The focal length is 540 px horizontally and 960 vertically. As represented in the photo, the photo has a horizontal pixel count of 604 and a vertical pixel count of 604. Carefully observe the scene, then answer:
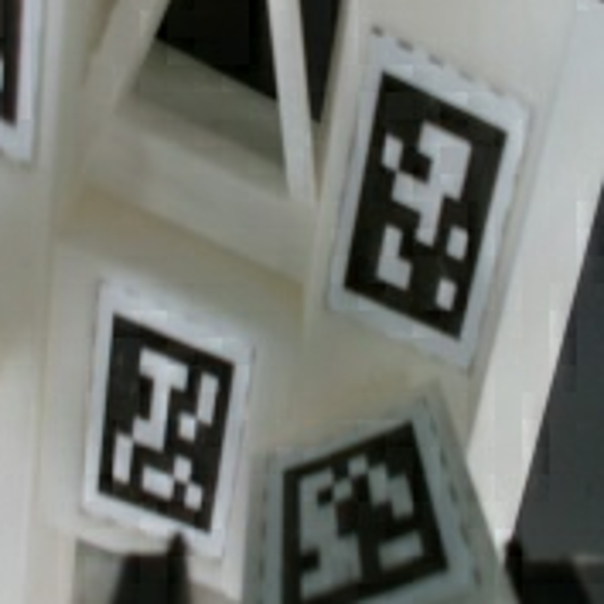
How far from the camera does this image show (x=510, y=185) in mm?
81

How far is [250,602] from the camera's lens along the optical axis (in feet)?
0.221

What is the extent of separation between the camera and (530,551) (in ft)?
0.710

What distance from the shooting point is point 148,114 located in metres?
0.089

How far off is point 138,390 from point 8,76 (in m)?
0.033

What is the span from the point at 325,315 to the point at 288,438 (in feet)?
0.046

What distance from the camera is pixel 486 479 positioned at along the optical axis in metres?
0.173

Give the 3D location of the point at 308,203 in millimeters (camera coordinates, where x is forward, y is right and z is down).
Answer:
(88, 1, -9)

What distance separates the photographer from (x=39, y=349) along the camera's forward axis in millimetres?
89

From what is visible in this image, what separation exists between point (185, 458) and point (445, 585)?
0.047 meters

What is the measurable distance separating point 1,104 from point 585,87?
139 millimetres

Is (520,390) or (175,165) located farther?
(520,390)

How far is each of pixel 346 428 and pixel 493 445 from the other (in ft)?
0.334

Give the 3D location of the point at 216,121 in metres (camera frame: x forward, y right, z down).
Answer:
(0.096, -0.015, -0.018)

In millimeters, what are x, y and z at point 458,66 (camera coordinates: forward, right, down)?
(77, 22, -19)

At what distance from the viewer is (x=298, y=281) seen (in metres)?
0.091

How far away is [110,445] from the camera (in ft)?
0.297

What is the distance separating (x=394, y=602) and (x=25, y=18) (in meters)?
0.069

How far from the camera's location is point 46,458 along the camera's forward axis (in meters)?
0.092

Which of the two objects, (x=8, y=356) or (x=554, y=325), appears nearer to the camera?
(x=8, y=356)

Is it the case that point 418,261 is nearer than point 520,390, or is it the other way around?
point 418,261
